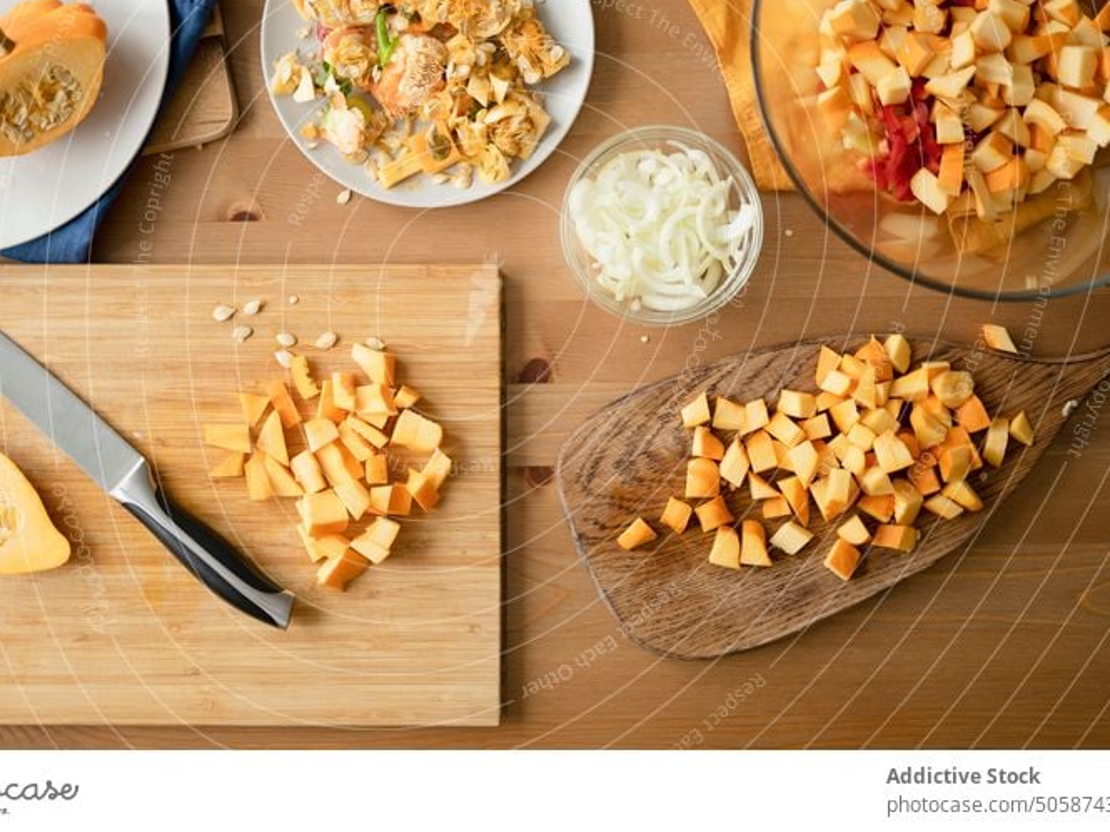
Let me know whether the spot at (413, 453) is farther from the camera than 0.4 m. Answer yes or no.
Yes
